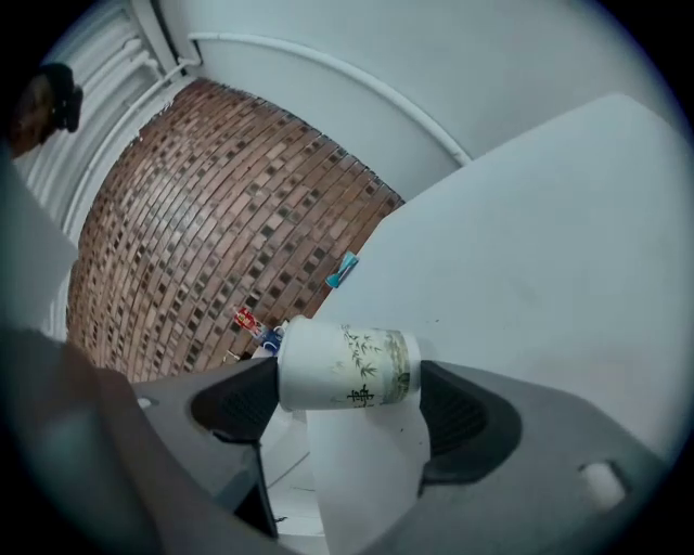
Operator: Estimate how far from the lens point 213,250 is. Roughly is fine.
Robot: Looks like 598 millimeters.
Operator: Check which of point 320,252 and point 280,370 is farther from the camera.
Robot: Looks like point 320,252.
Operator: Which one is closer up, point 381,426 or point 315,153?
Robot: Should be point 381,426.
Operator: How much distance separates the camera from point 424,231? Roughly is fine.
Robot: About 287 millimeters from the camera.
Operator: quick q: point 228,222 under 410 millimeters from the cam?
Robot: No.
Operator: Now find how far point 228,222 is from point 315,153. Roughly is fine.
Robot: That's roughly 527 millimeters.
